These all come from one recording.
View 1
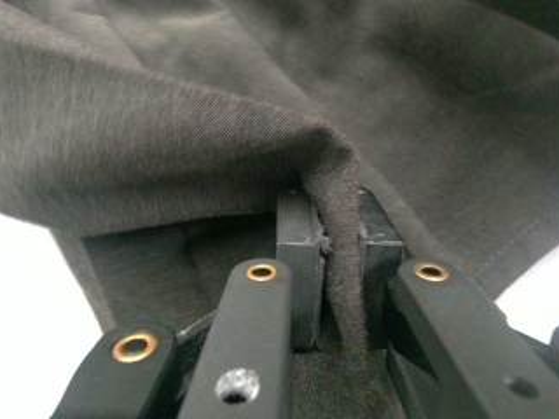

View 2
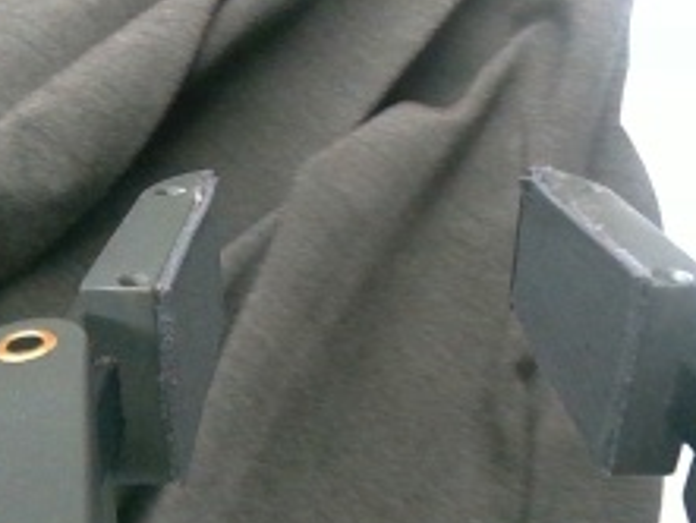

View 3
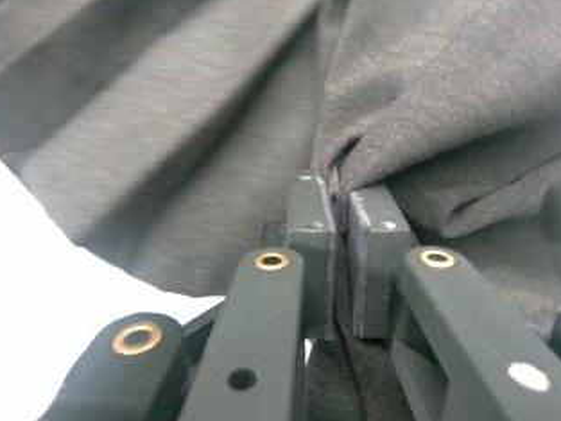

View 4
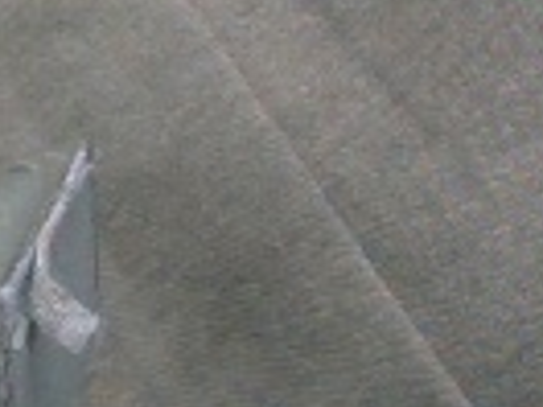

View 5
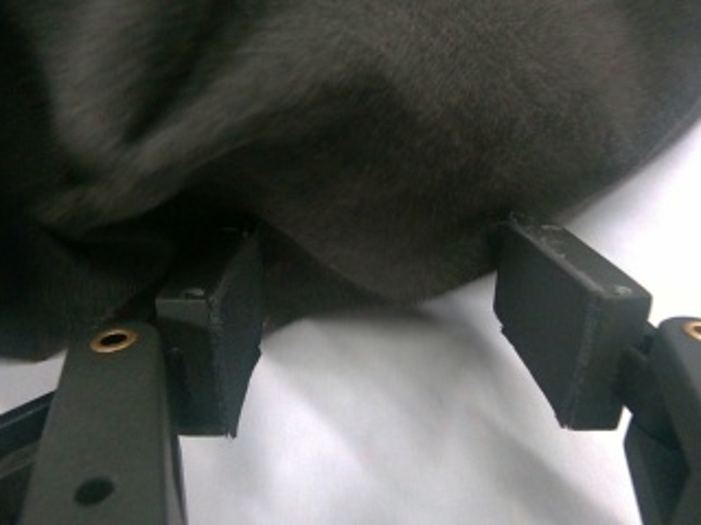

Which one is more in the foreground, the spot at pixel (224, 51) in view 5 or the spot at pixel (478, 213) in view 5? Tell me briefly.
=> Going with the spot at pixel (224, 51) in view 5.
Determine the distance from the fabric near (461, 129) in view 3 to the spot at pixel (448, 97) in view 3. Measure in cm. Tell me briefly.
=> That's roughly 0.9 cm.
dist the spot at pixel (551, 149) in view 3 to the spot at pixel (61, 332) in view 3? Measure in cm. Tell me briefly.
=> It comes to 20.9 cm.
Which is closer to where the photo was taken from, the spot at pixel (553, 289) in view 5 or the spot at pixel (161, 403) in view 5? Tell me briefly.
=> It looks like the spot at pixel (161, 403) in view 5 is nearer.
